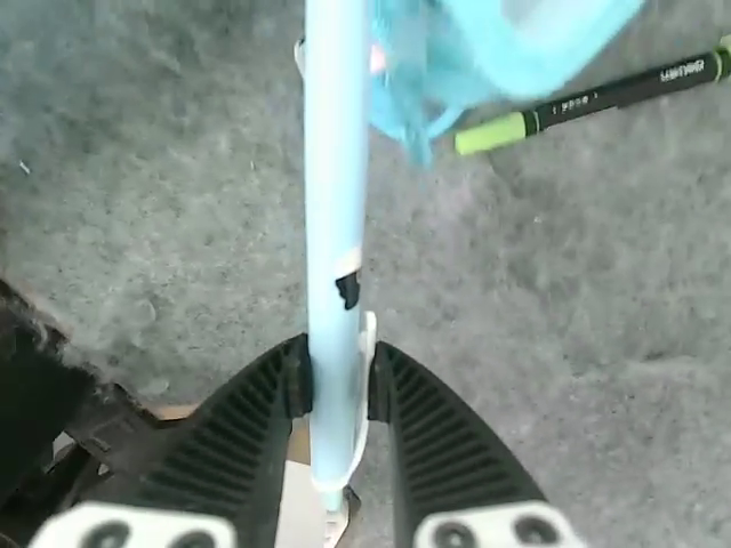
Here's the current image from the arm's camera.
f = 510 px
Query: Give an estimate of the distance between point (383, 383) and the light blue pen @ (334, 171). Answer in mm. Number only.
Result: 50
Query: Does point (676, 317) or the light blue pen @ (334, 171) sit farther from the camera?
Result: point (676, 317)
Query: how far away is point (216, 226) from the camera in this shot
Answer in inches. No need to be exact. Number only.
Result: 9
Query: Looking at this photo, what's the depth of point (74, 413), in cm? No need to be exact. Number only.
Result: 23
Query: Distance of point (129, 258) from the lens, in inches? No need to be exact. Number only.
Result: 9
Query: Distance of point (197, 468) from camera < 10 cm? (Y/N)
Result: Y
